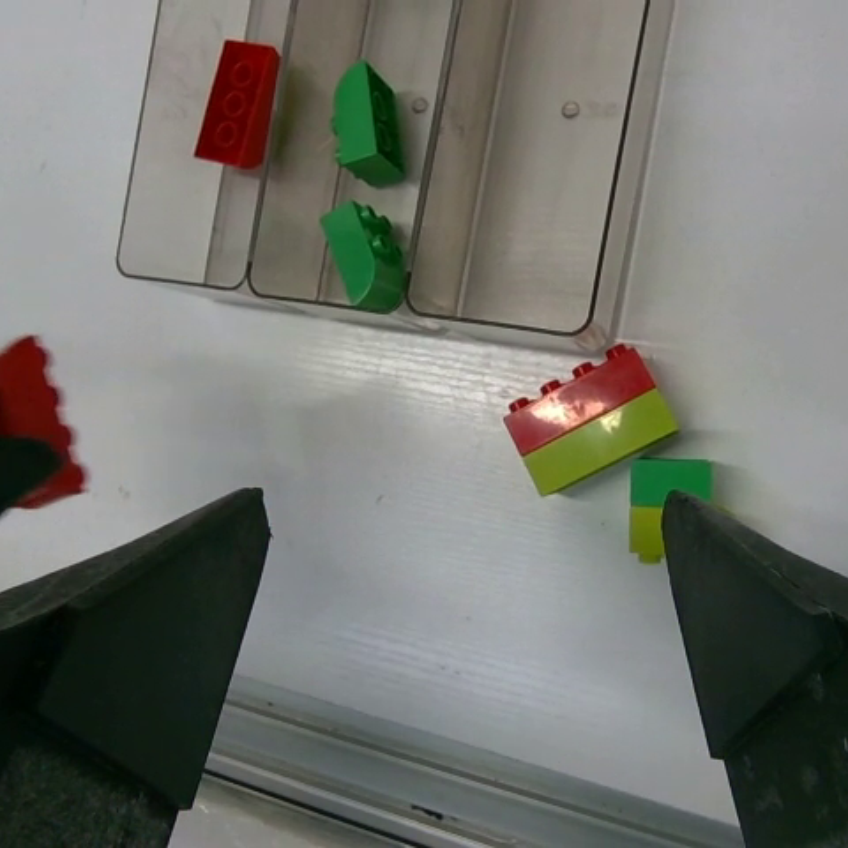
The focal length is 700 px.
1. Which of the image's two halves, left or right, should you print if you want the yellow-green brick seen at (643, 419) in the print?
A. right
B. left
A
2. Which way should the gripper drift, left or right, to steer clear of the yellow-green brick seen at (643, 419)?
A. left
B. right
A
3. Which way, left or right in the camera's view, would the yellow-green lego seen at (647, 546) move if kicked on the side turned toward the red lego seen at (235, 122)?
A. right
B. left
A
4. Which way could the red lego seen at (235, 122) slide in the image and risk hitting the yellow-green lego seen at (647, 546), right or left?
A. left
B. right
B
